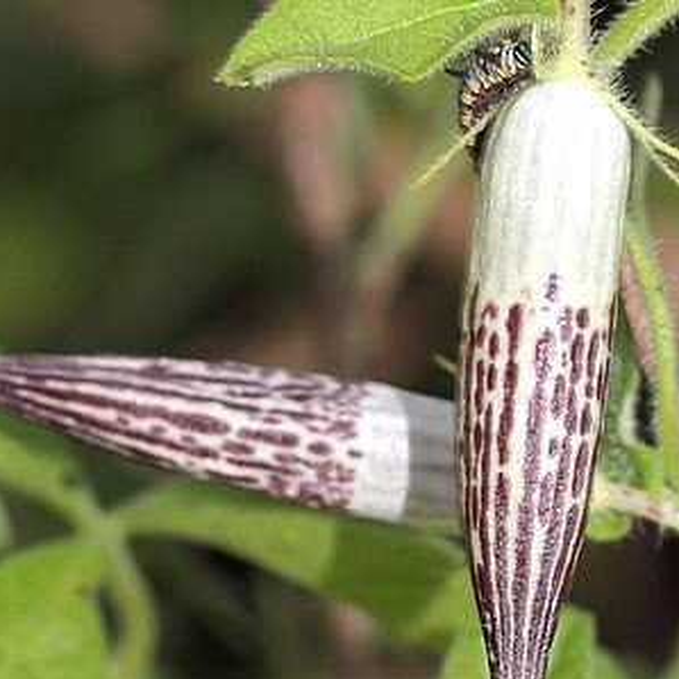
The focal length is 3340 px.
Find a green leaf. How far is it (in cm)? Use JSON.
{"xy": [323, 555], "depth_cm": 22.7}
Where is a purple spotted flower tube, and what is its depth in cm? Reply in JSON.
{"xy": [532, 496], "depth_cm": 18.7}
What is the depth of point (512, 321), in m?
0.187
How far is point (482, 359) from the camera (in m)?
0.188
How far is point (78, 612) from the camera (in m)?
0.227
